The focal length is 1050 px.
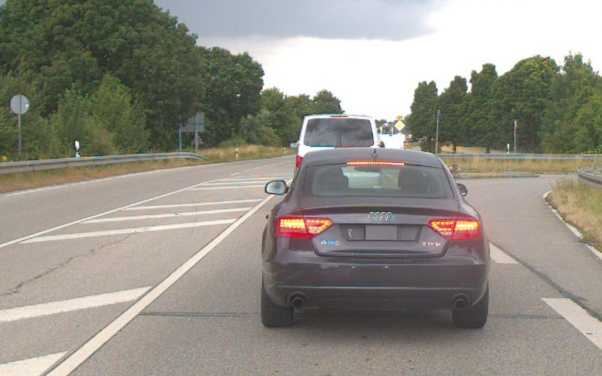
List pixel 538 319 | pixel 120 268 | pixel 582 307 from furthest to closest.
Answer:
pixel 120 268 → pixel 582 307 → pixel 538 319

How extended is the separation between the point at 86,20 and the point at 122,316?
6069cm

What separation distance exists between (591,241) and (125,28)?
55.2m

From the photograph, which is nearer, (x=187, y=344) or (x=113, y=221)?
(x=187, y=344)

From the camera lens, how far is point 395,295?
759 cm

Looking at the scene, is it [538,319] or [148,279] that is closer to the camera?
[538,319]

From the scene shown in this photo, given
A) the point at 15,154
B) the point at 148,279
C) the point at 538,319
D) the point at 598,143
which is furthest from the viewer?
the point at 598,143

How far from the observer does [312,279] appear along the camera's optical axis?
7.69 metres

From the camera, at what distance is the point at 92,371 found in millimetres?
6949

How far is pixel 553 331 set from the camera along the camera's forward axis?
27.5 ft

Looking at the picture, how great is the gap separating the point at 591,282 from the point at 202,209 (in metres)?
12.4

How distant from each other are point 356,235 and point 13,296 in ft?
13.4

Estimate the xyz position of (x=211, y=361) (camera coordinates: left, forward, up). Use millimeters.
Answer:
(601, 7333, -1125)

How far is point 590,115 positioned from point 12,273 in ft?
192

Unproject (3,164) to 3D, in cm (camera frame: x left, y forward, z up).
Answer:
(852, 3101, 68)

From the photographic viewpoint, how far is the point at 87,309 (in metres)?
9.46

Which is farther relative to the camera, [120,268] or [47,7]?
[47,7]

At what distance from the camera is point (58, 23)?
68751mm

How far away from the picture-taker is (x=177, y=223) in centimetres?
1872

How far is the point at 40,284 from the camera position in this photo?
11.0 metres

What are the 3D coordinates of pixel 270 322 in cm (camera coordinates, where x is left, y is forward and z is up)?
(23, 807, -96)

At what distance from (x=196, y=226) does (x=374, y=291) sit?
10.7 meters

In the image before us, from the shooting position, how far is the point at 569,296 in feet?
33.2
